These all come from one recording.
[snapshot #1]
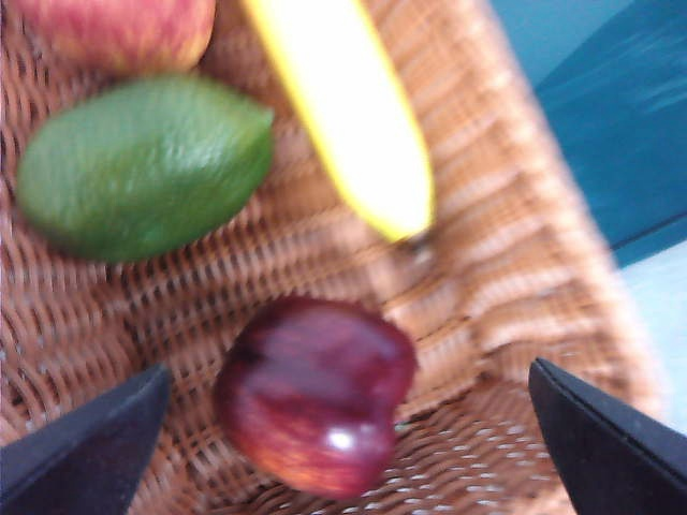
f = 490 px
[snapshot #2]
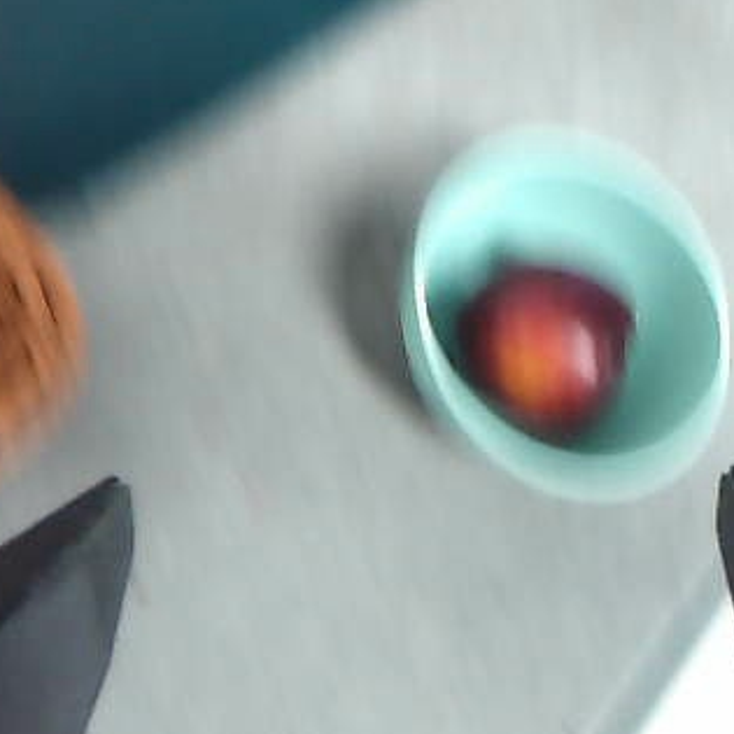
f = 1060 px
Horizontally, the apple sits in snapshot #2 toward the right.
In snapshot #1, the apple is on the left.
